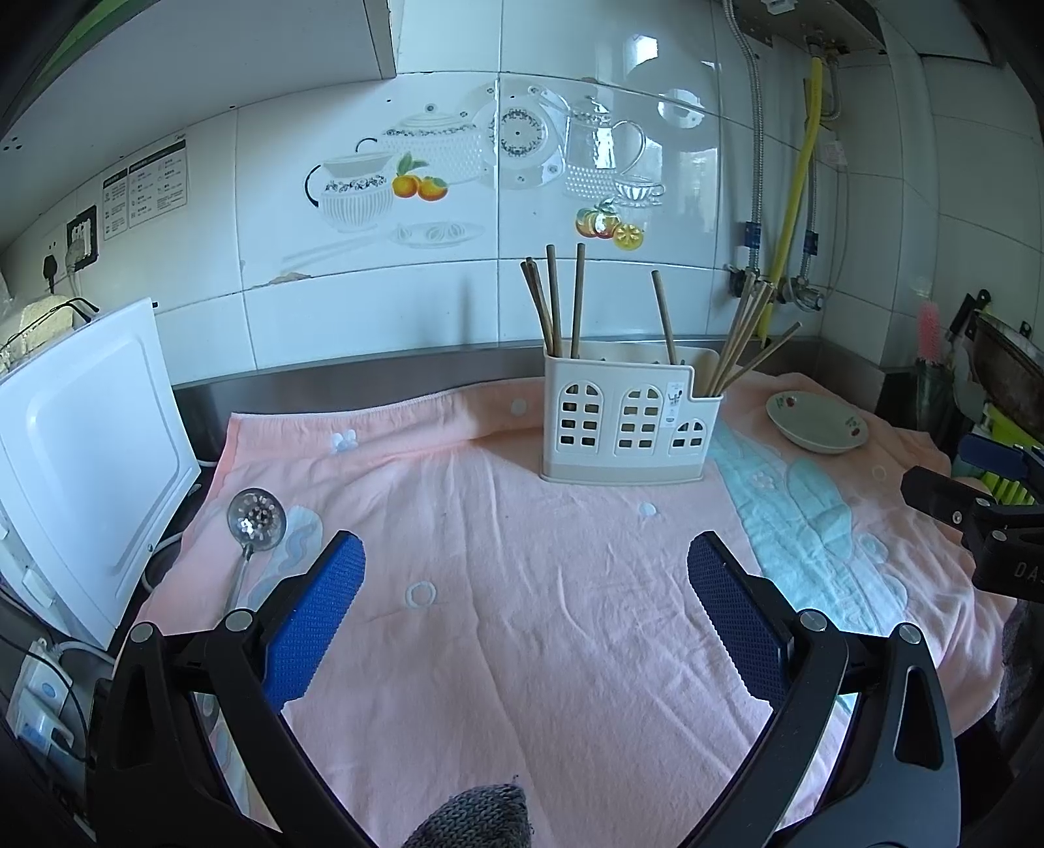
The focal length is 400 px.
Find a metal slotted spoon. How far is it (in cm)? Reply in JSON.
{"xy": [255, 522], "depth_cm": 31.6}
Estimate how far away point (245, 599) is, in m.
0.259
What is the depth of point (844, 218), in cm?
51.3
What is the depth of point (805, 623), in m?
0.061
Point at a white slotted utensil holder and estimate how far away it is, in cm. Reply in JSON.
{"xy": [629, 424], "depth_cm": 40.1}
